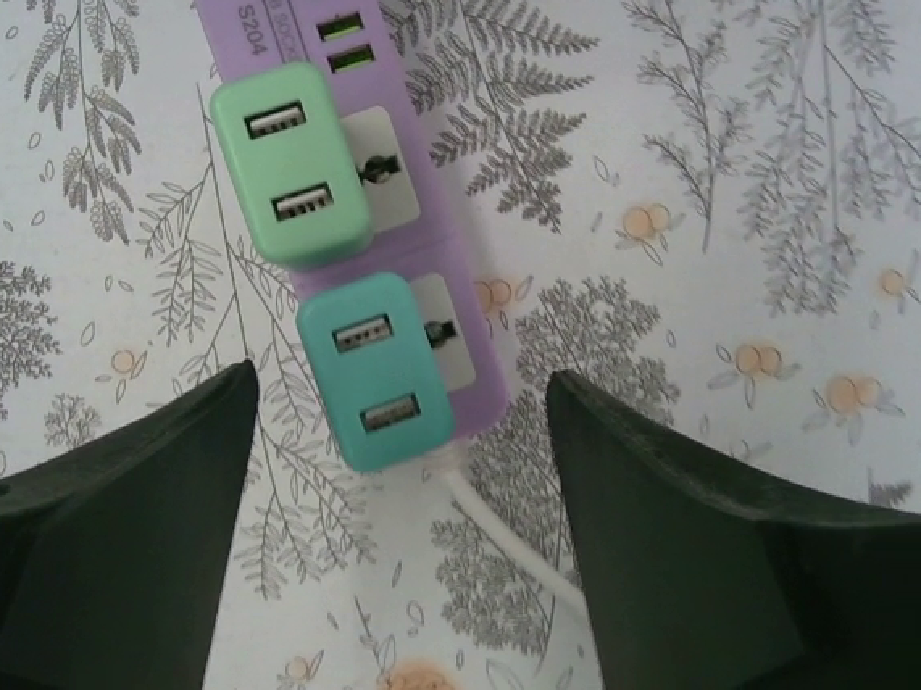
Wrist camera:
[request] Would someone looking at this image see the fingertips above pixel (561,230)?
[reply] Nope
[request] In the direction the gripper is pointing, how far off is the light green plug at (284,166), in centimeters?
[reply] 2.5 cm
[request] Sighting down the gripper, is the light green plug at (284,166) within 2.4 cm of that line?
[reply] Nope
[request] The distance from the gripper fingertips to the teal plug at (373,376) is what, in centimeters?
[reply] 1.0 cm
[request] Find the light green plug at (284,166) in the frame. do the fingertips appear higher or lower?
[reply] Lower
